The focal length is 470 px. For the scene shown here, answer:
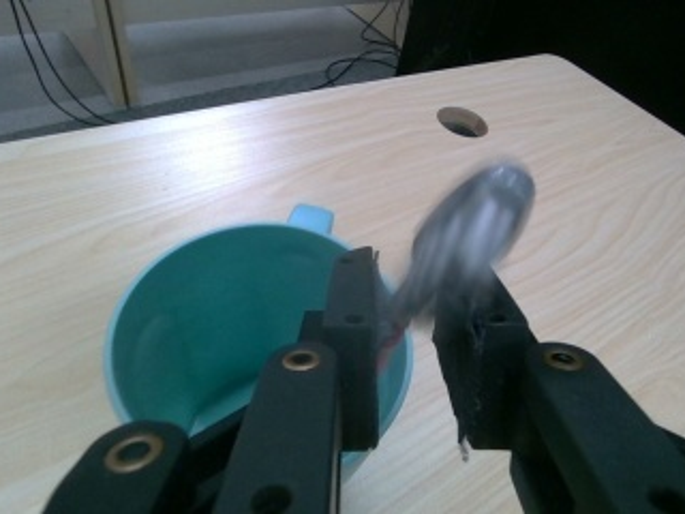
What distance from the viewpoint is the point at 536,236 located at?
33.8 centimetres

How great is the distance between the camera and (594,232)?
1.160 ft

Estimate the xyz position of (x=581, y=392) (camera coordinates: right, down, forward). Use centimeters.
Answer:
(3.3, 1.9, 6.2)

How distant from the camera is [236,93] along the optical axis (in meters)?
1.55

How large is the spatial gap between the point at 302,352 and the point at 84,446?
0.18 metres

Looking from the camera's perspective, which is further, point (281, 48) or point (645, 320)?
point (281, 48)

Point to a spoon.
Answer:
(465, 228)

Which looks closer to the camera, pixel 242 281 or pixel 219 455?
pixel 219 455

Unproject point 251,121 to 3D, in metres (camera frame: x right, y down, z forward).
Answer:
(-0.072, -0.108, 0.371)

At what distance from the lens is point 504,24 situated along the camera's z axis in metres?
1.31

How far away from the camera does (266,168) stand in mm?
337

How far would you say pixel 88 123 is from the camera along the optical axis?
130.2 cm

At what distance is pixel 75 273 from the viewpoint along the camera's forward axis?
25.5 cm

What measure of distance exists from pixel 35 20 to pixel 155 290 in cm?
130.7

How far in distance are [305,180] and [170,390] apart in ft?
0.64

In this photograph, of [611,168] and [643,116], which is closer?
[611,168]

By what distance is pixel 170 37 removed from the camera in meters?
1.68

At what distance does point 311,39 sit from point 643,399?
6.248 feet
